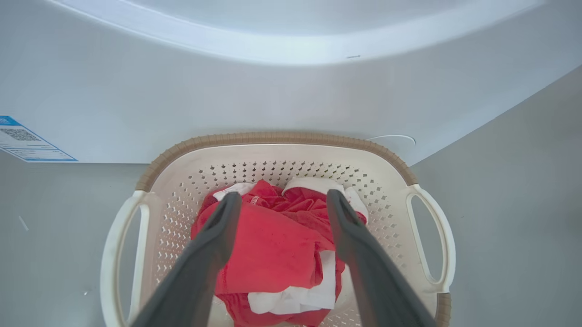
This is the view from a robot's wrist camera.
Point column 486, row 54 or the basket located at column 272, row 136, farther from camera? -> the basket located at column 272, row 136
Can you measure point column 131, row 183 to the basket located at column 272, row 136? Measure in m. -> 0.244m
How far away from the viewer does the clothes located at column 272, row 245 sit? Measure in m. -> 0.232m
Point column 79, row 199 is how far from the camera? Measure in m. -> 0.309m
